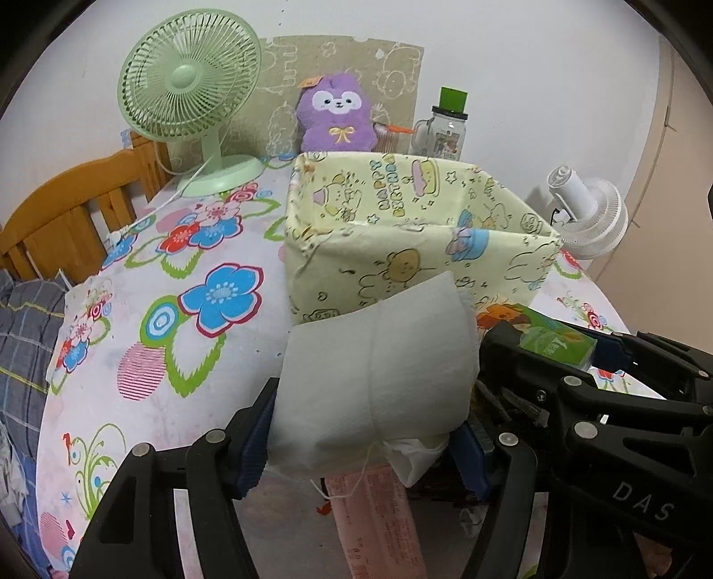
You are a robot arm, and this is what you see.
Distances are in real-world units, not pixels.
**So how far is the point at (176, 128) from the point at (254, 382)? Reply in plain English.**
Taking depth into account, the point at (176, 128) and the point at (254, 382) are 0.367 metres apart.

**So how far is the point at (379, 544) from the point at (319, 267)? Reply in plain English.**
Taking depth into account, the point at (379, 544) and the point at (319, 267) are 0.148 metres apart.

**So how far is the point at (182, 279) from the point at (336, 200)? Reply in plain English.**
Taking depth into account, the point at (182, 279) and the point at (336, 200) are 0.180 metres apart.

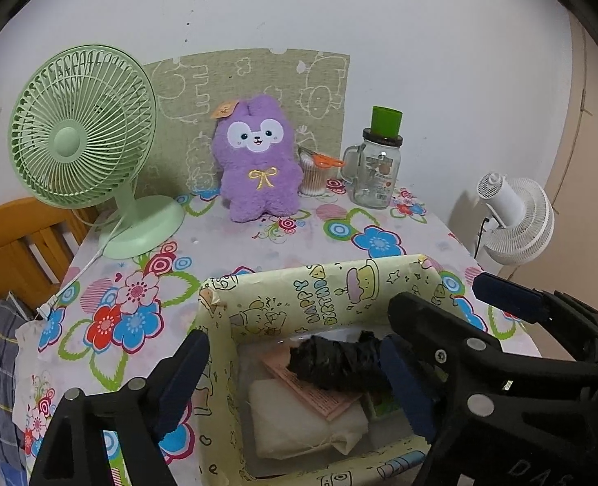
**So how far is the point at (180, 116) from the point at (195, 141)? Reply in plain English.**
Taking depth into account, the point at (180, 116) and the point at (195, 141) are 0.062 metres apart.

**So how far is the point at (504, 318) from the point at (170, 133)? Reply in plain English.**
Taking depth into account, the point at (504, 318) and the point at (170, 133) are 0.646 metres apart.

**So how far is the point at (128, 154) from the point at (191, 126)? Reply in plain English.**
Taking depth into account, the point at (128, 154) and the point at (191, 126) are 0.205 metres apart.

